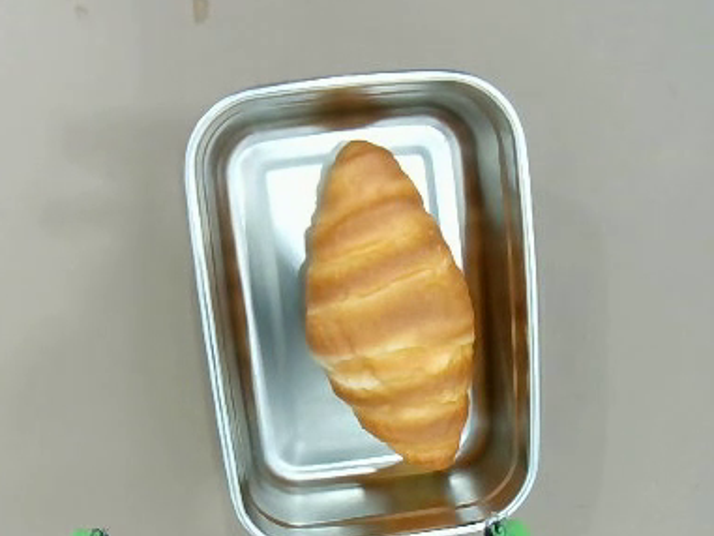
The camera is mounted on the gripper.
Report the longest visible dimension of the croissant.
The estimated length of the croissant is 12.4 centimeters.
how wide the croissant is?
The width of the croissant is 6.6 centimeters.
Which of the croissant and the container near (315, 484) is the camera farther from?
Of the croissant and the container near (315, 484), the one sitting further away is the container.
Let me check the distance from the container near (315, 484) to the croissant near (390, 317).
Measured in 3D, the distance from the container near (315, 484) to the croissant near (390, 317) is 10.5 centimeters.
